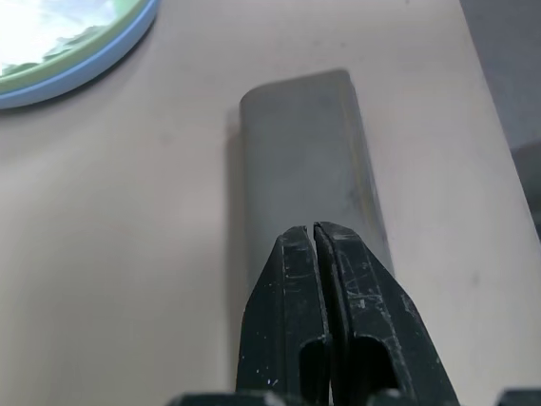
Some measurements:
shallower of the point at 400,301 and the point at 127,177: The point at 400,301.
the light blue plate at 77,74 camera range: 8.4 inches.
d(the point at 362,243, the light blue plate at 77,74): 8.0 inches.
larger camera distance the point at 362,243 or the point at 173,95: The point at 173,95.
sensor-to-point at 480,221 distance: 6.9 inches.
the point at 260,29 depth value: 9.4 inches.
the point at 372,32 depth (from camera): 9.0 inches.
